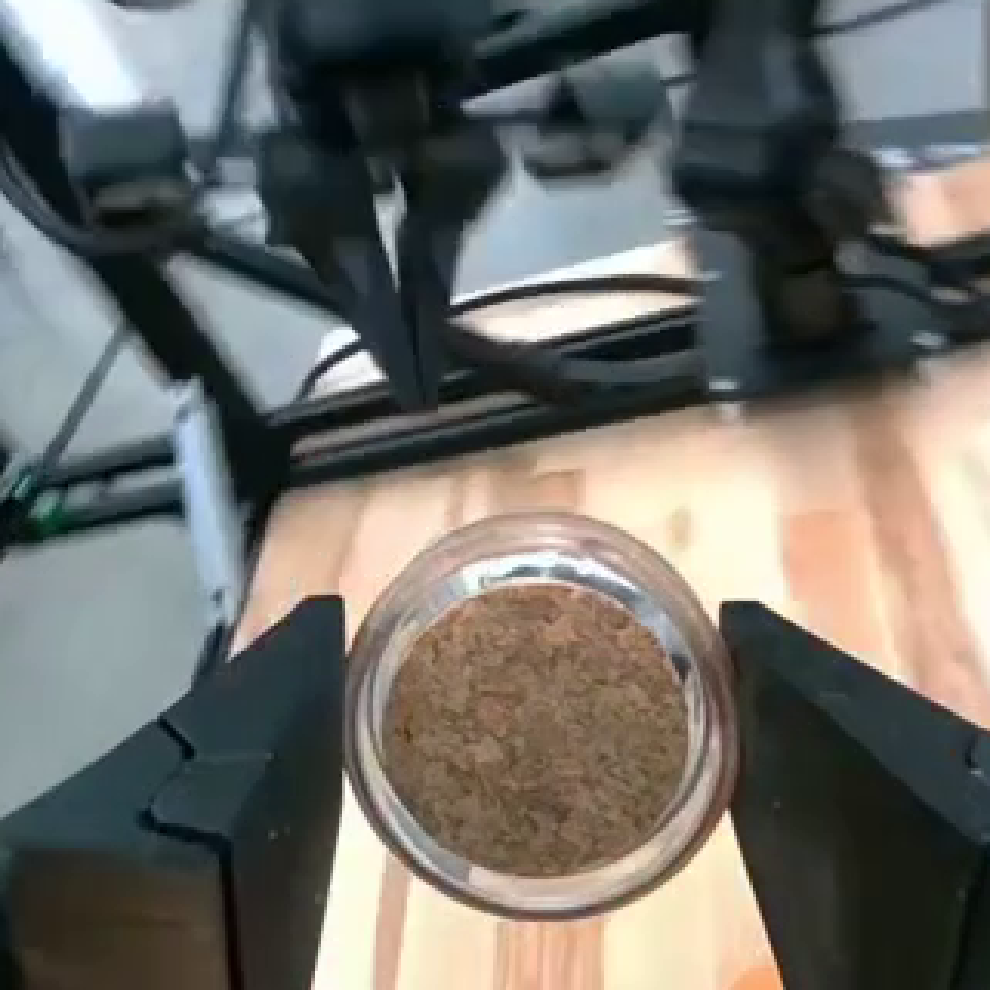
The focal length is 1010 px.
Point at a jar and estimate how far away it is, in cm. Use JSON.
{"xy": [544, 547], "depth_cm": 9.7}
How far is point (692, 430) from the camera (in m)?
0.583
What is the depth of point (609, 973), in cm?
39.1
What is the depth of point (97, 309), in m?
3.220
